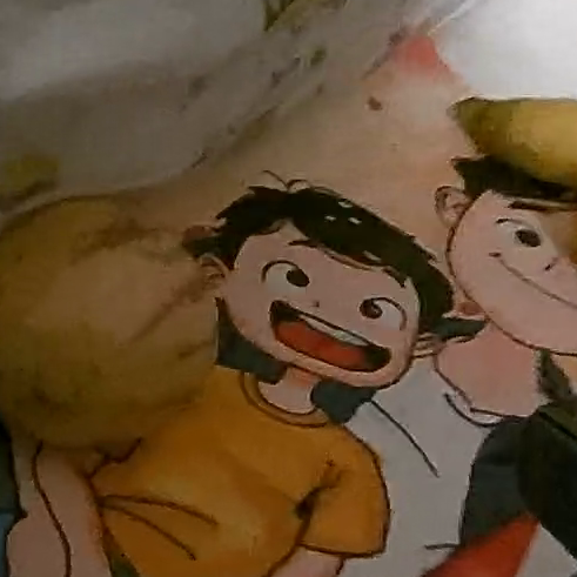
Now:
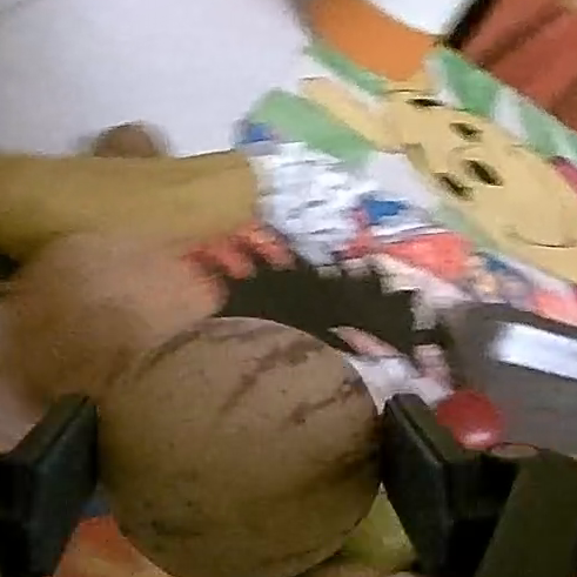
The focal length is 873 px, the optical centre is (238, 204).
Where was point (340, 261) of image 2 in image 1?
out of view
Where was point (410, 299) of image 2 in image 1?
out of view
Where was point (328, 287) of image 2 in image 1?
out of view
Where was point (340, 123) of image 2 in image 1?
out of view
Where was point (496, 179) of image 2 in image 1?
out of view
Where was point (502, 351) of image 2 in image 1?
out of view
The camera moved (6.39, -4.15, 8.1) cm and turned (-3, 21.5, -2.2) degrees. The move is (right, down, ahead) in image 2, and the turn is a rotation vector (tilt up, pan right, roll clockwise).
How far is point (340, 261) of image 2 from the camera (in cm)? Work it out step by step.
Same point in image 1: out of view, so can't triangulate
Depth by eye ≈ 36.5 cm
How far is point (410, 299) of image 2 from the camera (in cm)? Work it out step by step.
Same point in image 1: out of view, so can't triangulate
Depth by eye ≈ 36.8 cm
